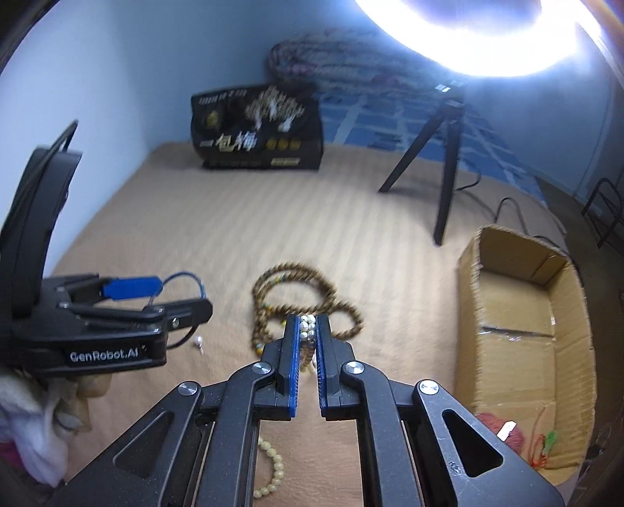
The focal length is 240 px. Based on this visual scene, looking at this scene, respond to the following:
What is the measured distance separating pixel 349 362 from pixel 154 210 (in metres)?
0.41

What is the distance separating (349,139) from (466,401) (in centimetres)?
54.2

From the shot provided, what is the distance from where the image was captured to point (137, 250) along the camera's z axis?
0.29 meters

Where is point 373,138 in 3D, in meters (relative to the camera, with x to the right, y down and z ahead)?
(0.159, -0.289, 0.510)

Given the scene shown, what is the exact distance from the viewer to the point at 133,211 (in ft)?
1.17

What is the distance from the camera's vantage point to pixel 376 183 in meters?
0.36

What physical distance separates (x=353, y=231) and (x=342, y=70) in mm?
869

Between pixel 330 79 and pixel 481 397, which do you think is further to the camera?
pixel 330 79

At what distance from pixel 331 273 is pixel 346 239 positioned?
0.05 m

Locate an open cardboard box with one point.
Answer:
(519, 312)

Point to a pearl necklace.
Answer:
(308, 326)

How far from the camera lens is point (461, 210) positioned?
0.31 meters

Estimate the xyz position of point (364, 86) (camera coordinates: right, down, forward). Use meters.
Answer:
(0.234, -0.707, 0.777)

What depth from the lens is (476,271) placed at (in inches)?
6.56

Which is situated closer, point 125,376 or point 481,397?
point 481,397

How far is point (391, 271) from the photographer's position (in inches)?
9.71

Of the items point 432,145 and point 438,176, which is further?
point 432,145

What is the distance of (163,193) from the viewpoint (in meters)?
0.38

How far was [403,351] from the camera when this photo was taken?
0.19m
